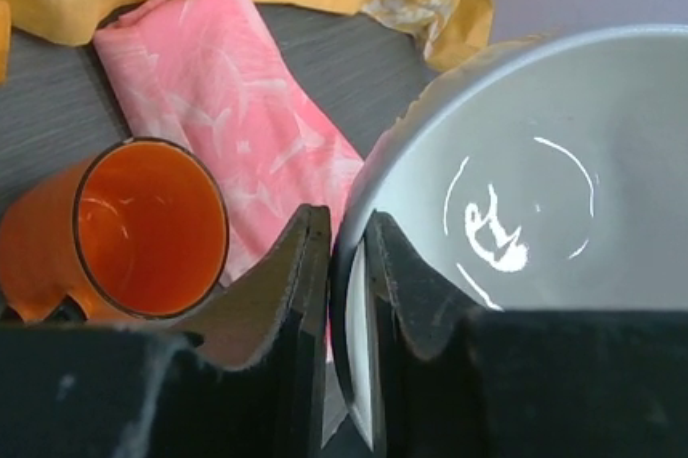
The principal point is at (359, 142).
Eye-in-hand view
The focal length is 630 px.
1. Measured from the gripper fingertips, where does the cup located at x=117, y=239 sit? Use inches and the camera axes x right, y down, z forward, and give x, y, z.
(-5.4, 1.5, 8.4)
